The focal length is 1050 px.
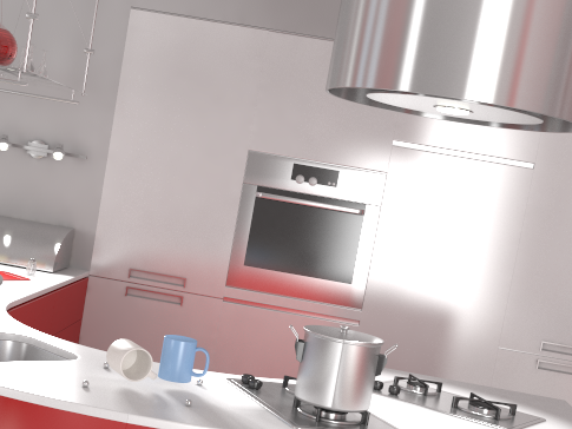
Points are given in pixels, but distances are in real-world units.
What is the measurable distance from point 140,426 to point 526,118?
120 centimetres

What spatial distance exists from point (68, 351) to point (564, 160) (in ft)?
8.43

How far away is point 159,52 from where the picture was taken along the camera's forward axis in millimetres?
4513

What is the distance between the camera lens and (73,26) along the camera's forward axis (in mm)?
4518

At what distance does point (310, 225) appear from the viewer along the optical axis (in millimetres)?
4522

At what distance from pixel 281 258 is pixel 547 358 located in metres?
1.21

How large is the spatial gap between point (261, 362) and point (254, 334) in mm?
129

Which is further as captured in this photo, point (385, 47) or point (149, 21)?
point (149, 21)

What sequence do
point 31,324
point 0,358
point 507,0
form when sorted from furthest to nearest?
point 31,324, point 0,358, point 507,0

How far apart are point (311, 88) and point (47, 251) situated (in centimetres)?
131

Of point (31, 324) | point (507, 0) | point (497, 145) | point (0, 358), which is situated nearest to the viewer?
point (507, 0)

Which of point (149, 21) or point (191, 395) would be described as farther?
point (149, 21)

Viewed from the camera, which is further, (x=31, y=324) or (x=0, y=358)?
(x=31, y=324)

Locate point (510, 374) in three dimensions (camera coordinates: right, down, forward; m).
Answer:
(0.96, 0.69, 4.52)

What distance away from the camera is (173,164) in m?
4.52

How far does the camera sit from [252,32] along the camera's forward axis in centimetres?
450

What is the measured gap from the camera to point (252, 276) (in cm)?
453

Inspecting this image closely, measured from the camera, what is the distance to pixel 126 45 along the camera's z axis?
4.52 meters

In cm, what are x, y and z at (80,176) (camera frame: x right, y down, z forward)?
(-90, -17, 453)

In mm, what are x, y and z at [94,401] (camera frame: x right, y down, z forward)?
(-408, 399, 2193)

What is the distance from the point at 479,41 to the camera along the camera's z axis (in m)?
2.35

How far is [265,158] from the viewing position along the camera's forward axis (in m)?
4.52

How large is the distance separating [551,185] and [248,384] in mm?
2283
